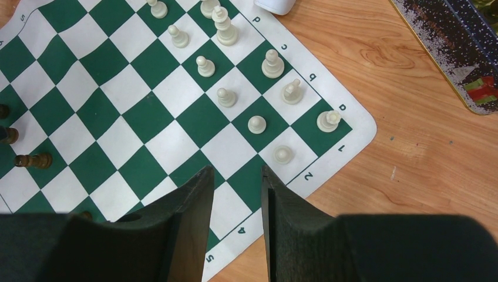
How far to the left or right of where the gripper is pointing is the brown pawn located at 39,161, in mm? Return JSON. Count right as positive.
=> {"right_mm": -190}
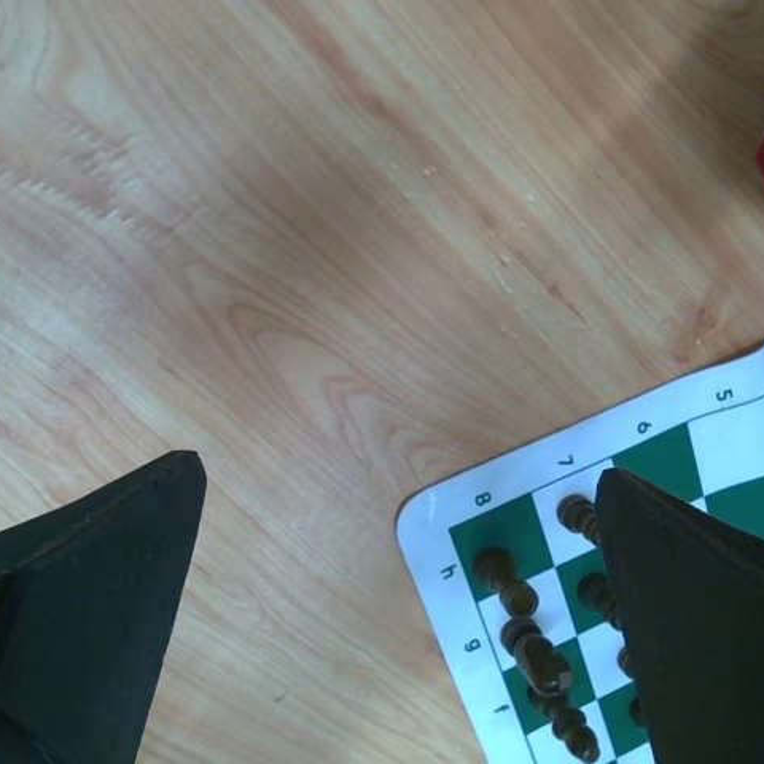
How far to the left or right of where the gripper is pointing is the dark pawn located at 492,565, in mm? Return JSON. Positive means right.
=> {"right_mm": 37}
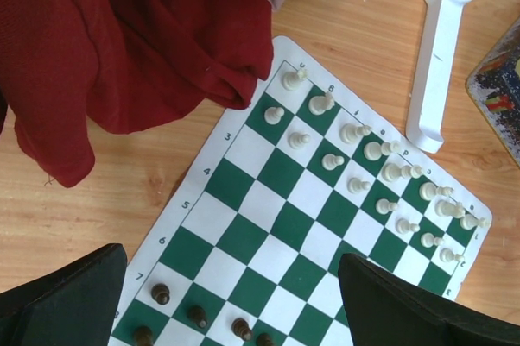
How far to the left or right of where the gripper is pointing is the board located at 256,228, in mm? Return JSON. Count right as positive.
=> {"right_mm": 21}
